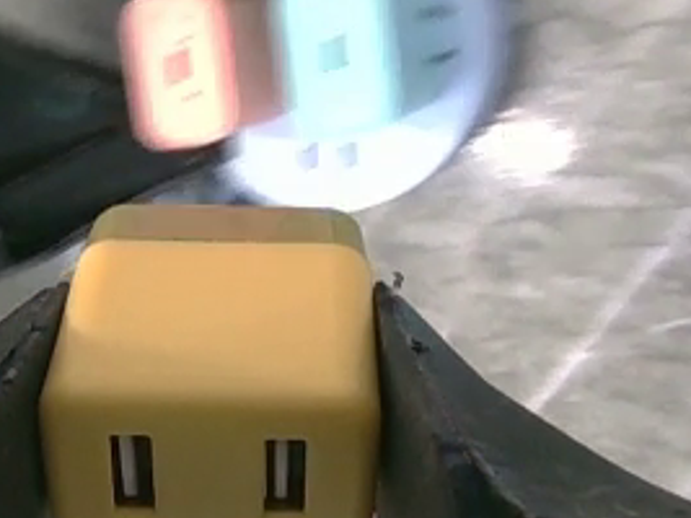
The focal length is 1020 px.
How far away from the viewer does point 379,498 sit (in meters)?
0.130

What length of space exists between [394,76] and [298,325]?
0.140 m

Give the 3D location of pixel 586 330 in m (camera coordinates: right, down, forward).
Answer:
(0.074, 0.022, 0.328)

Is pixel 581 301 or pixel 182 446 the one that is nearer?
pixel 182 446

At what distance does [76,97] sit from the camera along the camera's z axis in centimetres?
28.2

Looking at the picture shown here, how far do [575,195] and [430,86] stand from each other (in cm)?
6.1

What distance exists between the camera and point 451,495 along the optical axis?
0.082 m

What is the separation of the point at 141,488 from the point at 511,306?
0.228 meters

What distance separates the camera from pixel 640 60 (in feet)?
0.961

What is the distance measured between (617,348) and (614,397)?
0.67 inches

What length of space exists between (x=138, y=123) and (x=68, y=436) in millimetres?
188

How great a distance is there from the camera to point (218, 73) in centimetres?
26.1

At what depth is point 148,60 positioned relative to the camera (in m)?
0.268

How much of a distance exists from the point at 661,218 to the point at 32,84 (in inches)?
7.29

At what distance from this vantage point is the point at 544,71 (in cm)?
30.5

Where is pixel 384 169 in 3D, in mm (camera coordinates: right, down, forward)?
(11, -27, 308)

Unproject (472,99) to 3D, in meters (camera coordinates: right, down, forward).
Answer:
(0.037, -0.047, 0.300)

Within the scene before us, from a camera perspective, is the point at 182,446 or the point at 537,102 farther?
the point at 537,102

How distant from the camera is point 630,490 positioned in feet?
0.267

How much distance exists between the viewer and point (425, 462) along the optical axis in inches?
3.74
